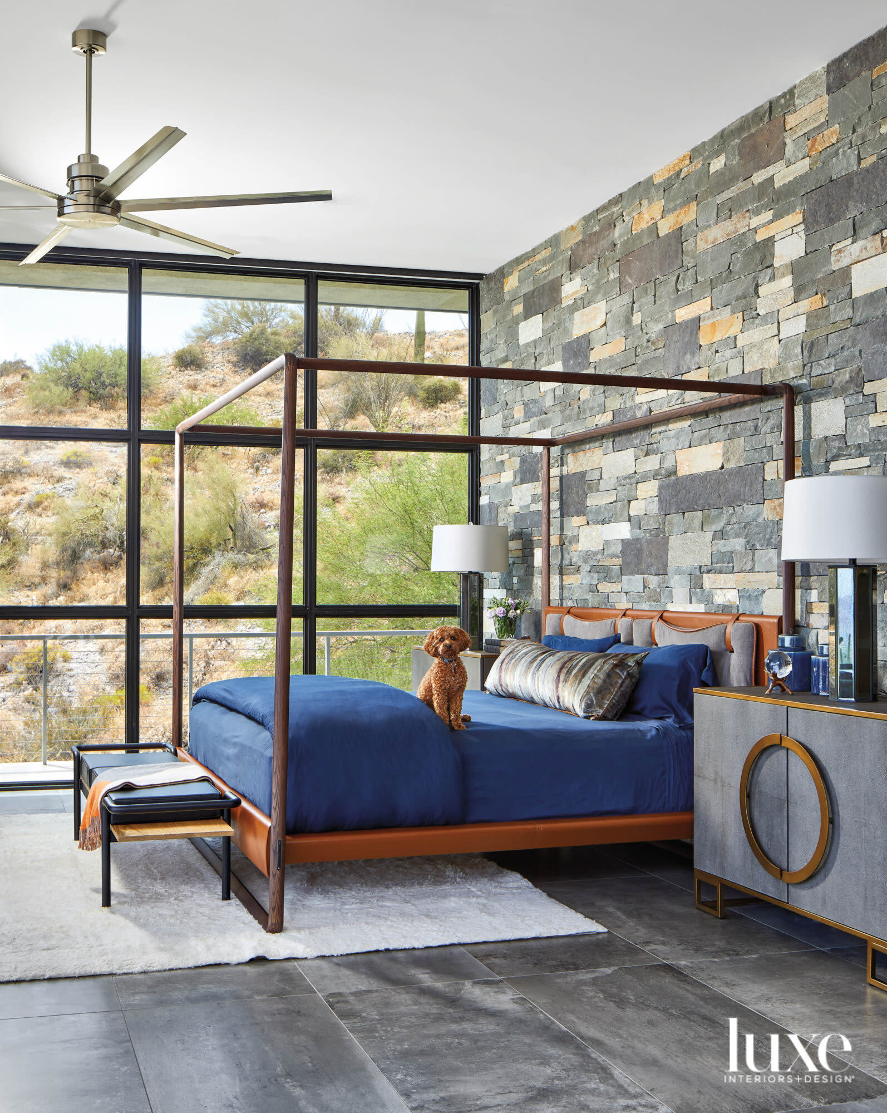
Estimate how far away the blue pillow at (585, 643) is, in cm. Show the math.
Opposite edges: (542, 643), (620, 641)
Actual span: about 38.4 cm
Span in the image = sqrt((620 - 542)^2 + (643 - 641)^2) = 78 px
Focal length: about 1100 px
Depth = focal length * actual span / span in the image = 1100 * 38.4 / 78 = 541.5 cm
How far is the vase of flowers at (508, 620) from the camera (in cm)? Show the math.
Opposite edges: (507, 596), (507, 639)
Actual span: about 25.7 cm
Span in the image = 639 - 596 = 43 px
Depth = focal length * actual span / span in the image = 1100 * 25.7 / 43 = 657.4 cm
